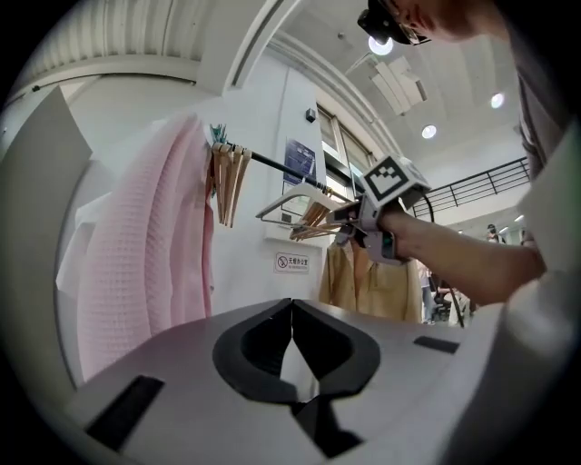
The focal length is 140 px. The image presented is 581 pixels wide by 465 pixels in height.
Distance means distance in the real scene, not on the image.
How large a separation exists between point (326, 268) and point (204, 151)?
2.604ft

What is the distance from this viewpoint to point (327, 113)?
8.603 ft

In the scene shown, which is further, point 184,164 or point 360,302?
point 360,302

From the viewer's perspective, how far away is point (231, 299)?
58.4 centimetres

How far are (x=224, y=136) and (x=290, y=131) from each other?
102.9 cm

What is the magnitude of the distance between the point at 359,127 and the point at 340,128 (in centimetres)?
54.9

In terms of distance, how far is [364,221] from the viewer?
195mm

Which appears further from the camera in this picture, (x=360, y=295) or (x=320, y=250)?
(x=320, y=250)

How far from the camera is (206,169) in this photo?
255 mm

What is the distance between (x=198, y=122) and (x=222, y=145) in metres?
0.114

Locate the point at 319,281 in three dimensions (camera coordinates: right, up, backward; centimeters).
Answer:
(19.5, -34.0, -89.9)

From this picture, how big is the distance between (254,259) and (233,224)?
0.207 meters

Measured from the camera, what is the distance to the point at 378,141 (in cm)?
293.6

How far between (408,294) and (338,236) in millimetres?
499

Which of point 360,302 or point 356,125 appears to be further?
point 356,125

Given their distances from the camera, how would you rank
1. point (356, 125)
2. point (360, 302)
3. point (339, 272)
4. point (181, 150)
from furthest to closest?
point (356, 125) > point (339, 272) > point (360, 302) > point (181, 150)

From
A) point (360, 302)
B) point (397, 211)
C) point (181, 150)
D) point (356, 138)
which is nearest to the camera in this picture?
point (181, 150)

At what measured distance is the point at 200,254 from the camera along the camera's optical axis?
0.238 meters

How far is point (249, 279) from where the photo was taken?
2.142 feet

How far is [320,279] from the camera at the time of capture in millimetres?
904

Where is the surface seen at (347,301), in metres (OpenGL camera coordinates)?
(0.285, -0.355, -0.618)

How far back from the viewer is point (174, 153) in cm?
10.6

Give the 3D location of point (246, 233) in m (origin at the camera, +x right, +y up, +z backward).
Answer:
(-0.229, -0.012, -0.694)
